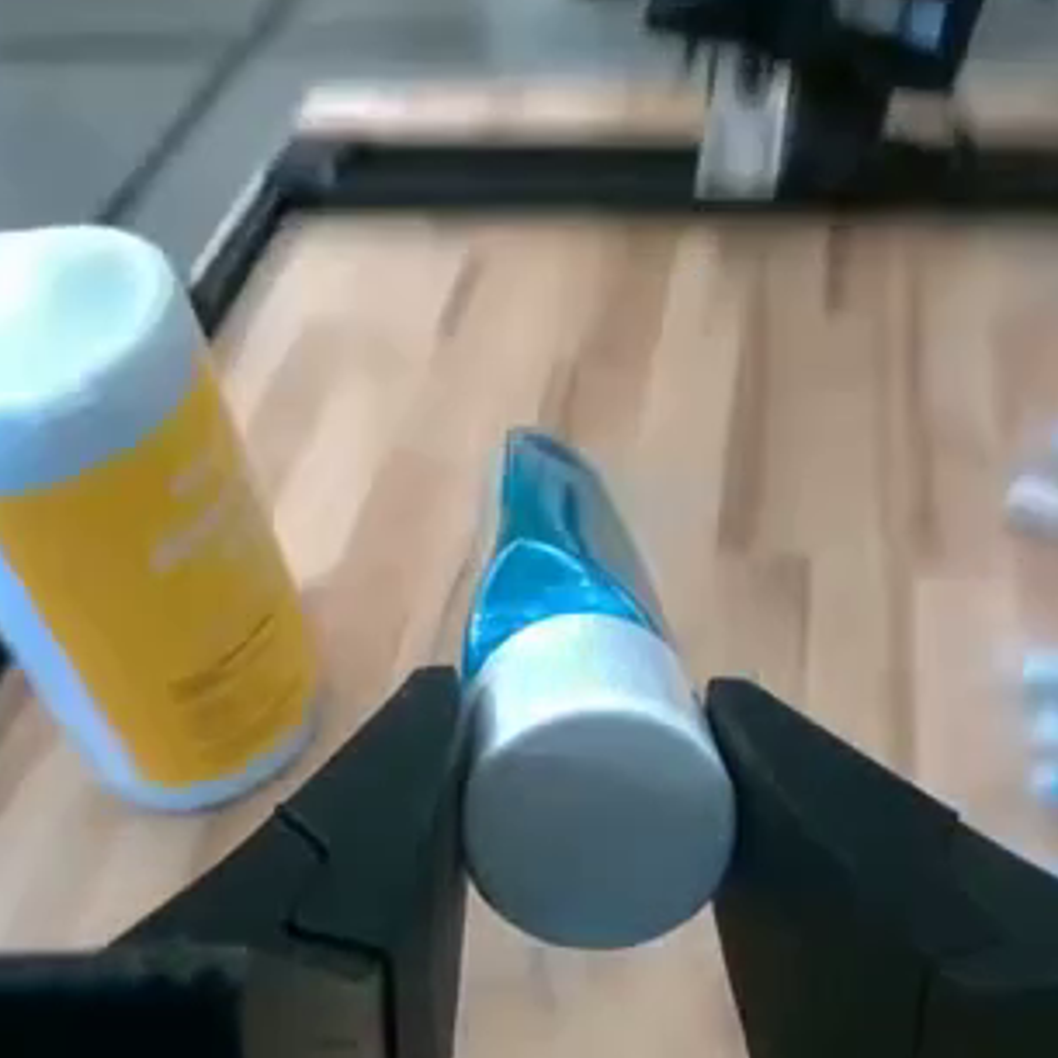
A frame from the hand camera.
Prompt: Determine the physical width of the white cap at pixel (594, 806). Use a full sentence.
Response: The white cap at pixel (594, 806) has a width of 2.0 cm.

Prompt: Give an estimate of the distance between the white cap at pixel (594, 806) and the white lid at pixel (19, 365). Use a full sentence.
Response: The actual distance between the white cap at pixel (594, 806) and the white lid at pixel (19, 365) is close to 32.4 cm.

Prompt: From the camera's point of view, which is nearer: the white lid at pixel (19, 365) or the white cap at pixel (594, 806)? Use a full sentence.
Response: Of the white lid at pixel (19, 365) and the white cap at pixel (594, 806), the camera is closer to the white cap.

